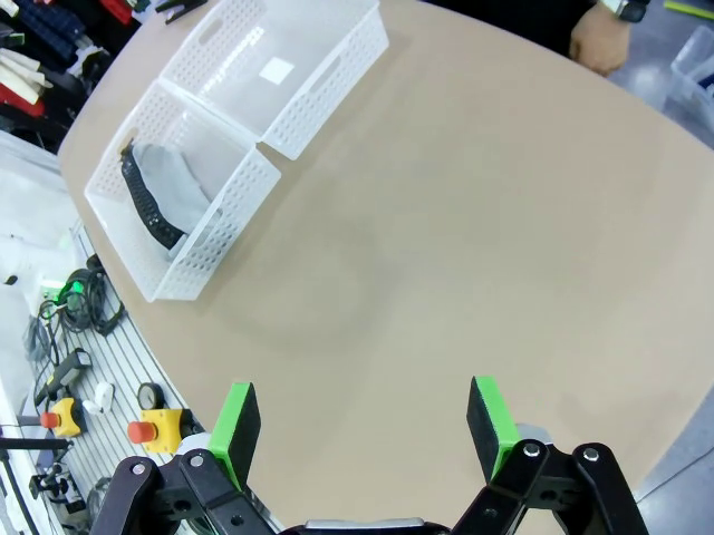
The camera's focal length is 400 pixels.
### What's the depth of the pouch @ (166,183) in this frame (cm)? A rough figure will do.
About 51 cm

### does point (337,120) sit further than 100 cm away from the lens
No

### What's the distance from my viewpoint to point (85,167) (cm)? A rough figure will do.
About 69 cm

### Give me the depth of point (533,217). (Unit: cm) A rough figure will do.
About 35 cm

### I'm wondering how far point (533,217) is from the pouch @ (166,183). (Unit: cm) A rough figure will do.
About 46 cm

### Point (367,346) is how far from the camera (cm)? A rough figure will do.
About 39 cm

